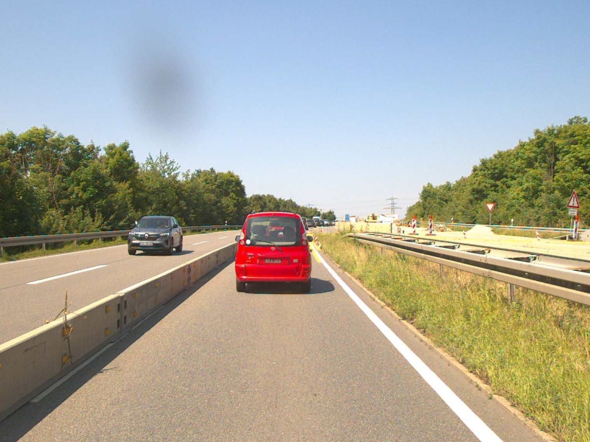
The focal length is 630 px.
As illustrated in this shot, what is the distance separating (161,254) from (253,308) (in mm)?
17032

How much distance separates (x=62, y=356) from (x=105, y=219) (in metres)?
40.6

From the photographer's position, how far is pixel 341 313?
34.3 ft

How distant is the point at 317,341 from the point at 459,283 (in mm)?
3130

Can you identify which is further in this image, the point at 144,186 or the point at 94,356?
the point at 144,186

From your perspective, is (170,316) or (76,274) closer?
(170,316)

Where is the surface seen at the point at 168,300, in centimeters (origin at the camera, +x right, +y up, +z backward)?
(-232, -139, -1148)

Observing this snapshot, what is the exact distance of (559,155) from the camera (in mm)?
65395

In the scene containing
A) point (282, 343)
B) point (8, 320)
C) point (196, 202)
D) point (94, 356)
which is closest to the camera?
point (94, 356)

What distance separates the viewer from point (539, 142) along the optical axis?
236 feet

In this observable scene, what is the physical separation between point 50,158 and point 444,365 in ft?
143

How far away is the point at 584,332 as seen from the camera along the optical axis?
629cm

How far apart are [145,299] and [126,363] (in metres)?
2.86

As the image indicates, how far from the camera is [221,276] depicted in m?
17.1

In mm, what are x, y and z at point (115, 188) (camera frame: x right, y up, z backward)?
(-15147, 2619, -52788)

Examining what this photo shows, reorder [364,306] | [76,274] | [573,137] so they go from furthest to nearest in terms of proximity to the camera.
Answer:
[573,137], [76,274], [364,306]

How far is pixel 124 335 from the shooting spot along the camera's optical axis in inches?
325

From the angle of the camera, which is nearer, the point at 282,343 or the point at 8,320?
the point at 282,343

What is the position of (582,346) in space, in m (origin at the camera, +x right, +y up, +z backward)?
(2.77, -1.16, -6.15)

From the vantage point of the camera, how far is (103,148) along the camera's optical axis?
56.6 m

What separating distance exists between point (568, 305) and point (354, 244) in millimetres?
18557

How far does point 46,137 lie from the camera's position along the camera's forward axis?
44.0 metres

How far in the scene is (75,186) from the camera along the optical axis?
1718 inches
